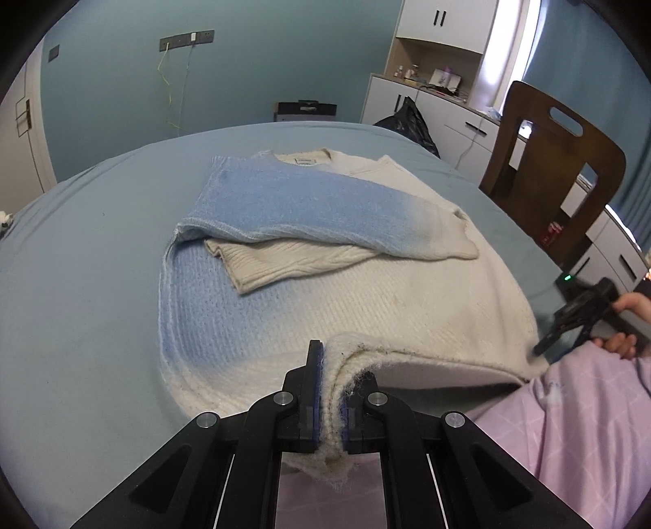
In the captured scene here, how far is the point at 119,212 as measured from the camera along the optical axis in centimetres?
34.4

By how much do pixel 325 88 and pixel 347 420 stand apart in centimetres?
188.6

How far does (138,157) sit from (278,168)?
1.595 feet

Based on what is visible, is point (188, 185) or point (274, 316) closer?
point (274, 316)

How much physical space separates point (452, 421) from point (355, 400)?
0.118 ft

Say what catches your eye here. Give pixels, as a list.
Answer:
- bed (81, 265)
- wooden chair (553, 171)

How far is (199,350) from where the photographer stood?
0.720 ft

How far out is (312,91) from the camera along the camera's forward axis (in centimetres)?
134.3

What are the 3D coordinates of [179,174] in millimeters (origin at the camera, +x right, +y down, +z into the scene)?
(-328, -235, 443)

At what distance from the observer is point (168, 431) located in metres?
0.167

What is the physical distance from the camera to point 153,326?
0.233 metres

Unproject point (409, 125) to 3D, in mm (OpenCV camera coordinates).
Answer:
(437, -850, 1130)

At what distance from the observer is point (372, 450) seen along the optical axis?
0.067 meters

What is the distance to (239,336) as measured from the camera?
9.43 inches

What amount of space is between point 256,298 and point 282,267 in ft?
0.159

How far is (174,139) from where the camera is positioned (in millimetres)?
590

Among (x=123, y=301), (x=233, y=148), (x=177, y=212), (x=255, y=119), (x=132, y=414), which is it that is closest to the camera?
(x=132, y=414)

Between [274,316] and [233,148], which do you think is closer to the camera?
[274,316]
